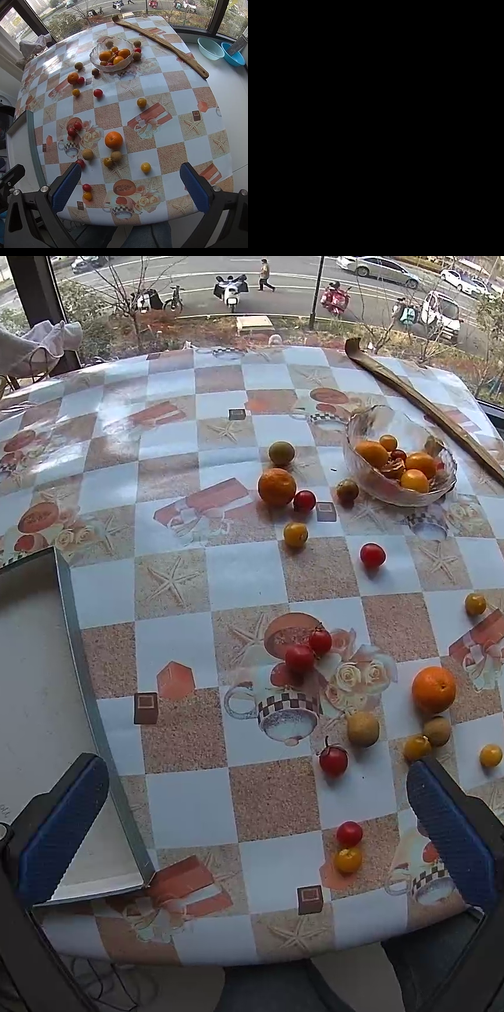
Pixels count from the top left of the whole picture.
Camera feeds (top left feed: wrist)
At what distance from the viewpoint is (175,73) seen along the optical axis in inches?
11.17

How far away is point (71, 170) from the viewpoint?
0.301ft

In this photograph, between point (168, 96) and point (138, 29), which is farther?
point (138, 29)

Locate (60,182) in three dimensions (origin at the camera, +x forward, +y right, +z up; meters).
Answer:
(0.074, -0.050, -0.045)

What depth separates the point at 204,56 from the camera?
2.885ft

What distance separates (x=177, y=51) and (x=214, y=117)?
22.4 centimetres

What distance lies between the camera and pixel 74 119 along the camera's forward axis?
0.304 metres

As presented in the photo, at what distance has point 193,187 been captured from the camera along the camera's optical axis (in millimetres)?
72

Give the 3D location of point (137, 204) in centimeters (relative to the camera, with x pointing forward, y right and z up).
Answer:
(21.9, 2.9, -18.1)

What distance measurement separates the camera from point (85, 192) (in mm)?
251

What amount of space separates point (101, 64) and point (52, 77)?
221 mm

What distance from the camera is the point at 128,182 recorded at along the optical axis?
241mm

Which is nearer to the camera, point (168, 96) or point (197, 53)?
point (168, 96)

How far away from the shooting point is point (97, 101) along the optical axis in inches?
11.92

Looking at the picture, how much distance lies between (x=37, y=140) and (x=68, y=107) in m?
0.165

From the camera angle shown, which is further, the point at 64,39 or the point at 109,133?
the point at 64,39

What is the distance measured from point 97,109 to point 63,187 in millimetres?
242

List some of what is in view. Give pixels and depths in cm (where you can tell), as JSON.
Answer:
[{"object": "glass bowl", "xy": [112, 54]}, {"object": "long wooden stick", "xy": [165, 43], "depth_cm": 30.0}, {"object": "white tray", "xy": [18, 145]}]
